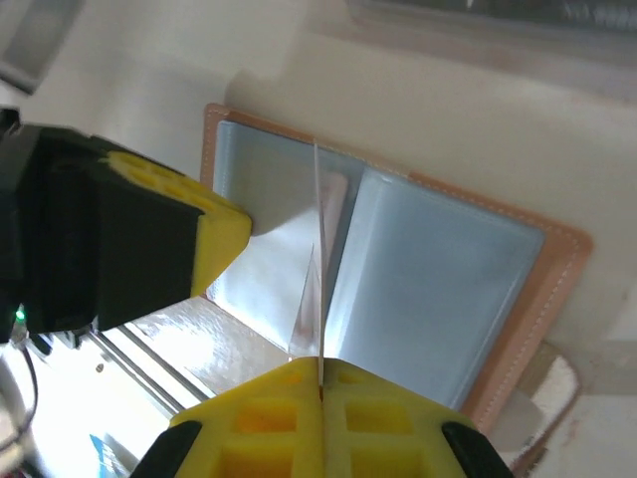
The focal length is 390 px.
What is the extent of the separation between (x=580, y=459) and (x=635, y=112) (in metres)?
0.114

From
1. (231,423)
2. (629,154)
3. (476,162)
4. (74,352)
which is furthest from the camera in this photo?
(74,352)

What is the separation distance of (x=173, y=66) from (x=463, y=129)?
14.1 centimetres

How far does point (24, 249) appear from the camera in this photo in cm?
10.0

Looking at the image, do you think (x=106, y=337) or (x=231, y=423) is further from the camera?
(x=106, y=337)

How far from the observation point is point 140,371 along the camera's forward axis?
29.8 centimetres

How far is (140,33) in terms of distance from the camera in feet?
0.640

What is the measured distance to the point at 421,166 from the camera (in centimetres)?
13.6

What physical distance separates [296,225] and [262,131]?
4.1cm

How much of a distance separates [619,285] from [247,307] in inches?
5.82

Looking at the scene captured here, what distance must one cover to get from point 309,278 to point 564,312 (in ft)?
0.305

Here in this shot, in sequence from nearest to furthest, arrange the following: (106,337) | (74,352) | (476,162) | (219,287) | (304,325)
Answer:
(476,162)
(304,325)
(219,287)
(106,337)
(74,352)

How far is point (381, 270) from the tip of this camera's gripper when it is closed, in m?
0.060

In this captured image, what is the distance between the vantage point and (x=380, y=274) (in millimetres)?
146

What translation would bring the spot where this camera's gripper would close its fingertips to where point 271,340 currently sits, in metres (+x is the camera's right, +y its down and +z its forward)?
(-0.024, 0.016, 0.098)

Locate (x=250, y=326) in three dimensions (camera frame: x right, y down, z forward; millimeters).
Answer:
(-34, 44, 198)

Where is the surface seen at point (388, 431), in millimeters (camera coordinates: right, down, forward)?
(13, 35, 71)

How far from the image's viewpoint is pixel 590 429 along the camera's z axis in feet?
0.421

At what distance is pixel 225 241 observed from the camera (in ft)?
0.509

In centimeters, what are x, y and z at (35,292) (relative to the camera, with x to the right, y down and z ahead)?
(-9.2, 1.7, 12.7)

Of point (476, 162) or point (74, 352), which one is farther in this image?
point (74, 352)

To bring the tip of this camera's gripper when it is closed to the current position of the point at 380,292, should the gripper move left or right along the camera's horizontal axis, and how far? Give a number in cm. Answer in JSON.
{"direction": "right", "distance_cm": 2.3}

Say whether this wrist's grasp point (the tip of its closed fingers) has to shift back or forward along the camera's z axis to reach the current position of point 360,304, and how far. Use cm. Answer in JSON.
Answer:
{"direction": "forward", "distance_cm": 6.0}

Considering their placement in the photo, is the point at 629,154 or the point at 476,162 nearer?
the point at 629,154

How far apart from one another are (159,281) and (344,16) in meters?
0.115

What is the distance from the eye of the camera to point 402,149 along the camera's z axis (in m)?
0.138

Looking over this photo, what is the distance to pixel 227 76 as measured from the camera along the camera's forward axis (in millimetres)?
172
